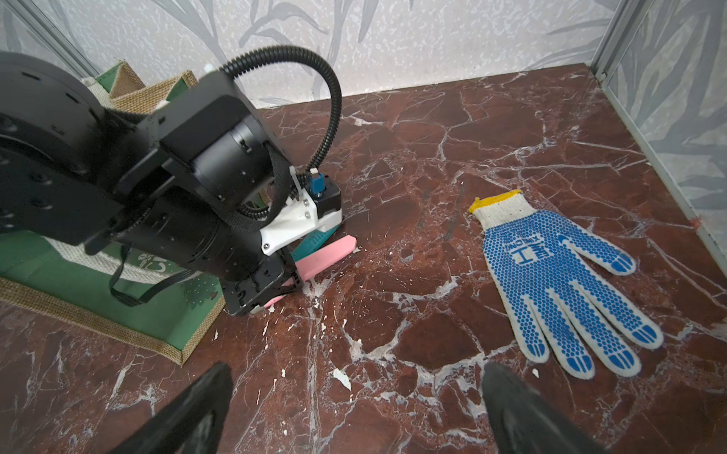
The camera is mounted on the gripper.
1. The blue-dotted work glove seen at (551, 275) should sit in the middle of the final image. Adding canvas is not allowed, only trimming: which side, left or right?
left
2. If this photo were flipped vertically, would the pink art knife seen at (326, 254) appear on the right or left side of the gripper?
left
3. If the photo were cut vertically halfway between the blue-dotted work glove seen at (551, 275) and the pink art knife seen at (326, 254), would the pink art knife seen at (326, 254) be on the left or right piece?
left
